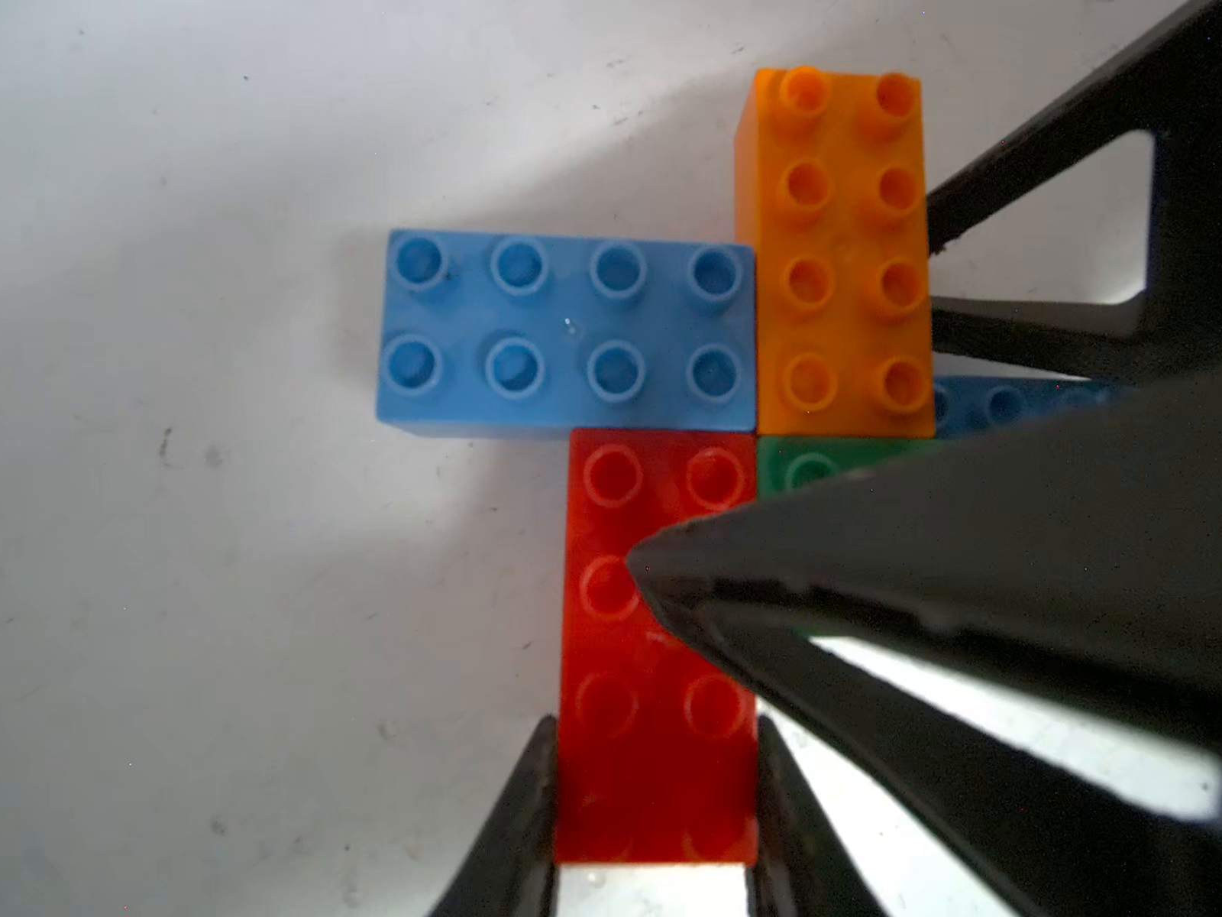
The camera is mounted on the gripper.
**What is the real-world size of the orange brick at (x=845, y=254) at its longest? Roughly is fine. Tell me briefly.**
around 6 cm

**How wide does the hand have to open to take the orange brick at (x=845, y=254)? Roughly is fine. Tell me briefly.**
Close to 3 cm.

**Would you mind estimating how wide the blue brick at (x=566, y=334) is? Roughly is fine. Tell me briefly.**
Around 3 cm, I'd say.

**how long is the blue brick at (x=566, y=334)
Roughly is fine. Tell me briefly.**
close to 6 cm

